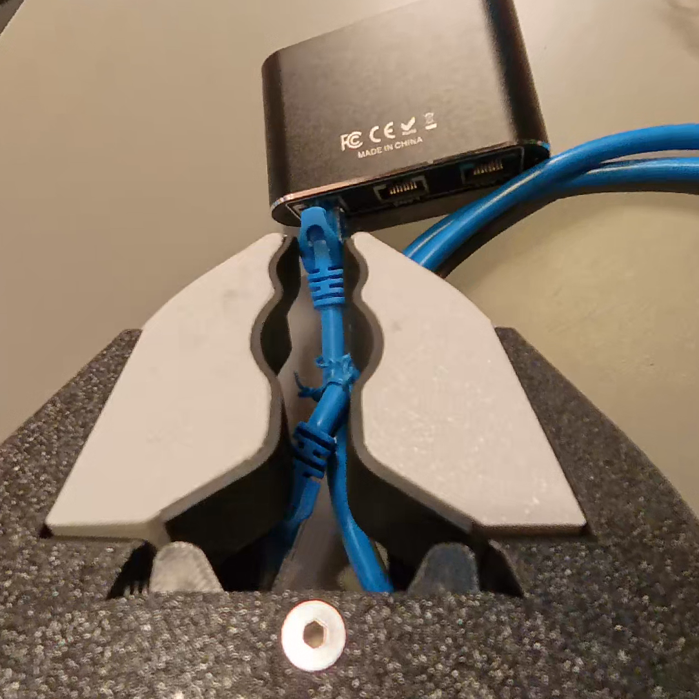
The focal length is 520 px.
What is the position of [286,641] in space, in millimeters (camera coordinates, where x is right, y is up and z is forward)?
(-6, -27, 54)

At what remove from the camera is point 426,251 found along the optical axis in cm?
13.5

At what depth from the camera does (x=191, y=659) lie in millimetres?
51

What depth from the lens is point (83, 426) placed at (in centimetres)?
7.5

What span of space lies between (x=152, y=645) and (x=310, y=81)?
13.8 centimetres

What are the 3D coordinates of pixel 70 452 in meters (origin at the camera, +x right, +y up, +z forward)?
(-0.039, -0.014, 0.072)

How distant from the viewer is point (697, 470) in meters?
0.123

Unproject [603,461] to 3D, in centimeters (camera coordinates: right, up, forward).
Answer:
(3.4, -1.4, 7.6)

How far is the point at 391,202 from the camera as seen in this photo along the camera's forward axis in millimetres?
144

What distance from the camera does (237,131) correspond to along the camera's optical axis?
0.174m

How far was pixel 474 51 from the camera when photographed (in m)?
0.129

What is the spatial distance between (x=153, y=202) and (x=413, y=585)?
163 mm

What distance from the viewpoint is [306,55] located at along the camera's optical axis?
14.3cm

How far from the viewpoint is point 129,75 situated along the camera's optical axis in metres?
0.194
